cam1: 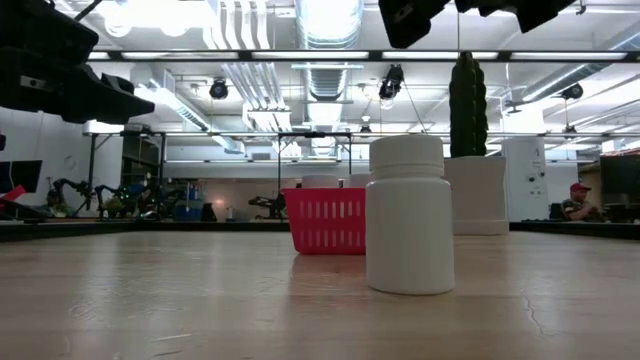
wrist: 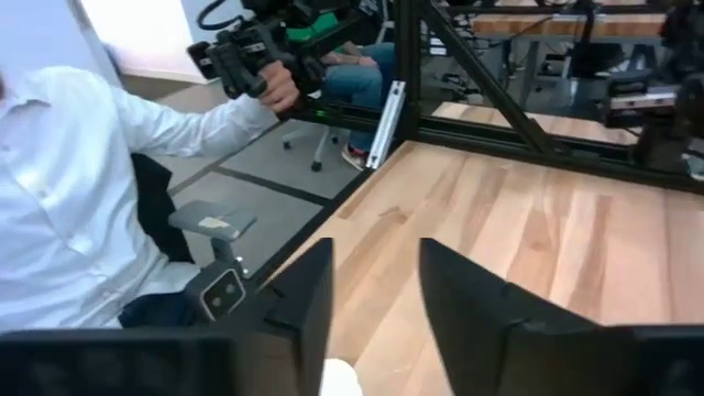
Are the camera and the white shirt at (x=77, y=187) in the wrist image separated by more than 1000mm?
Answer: No
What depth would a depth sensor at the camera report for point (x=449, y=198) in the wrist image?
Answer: Roughly 499mm.
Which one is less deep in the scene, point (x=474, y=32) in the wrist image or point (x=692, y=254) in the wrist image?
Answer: That's point (x=692, y=254) in the wrist image.
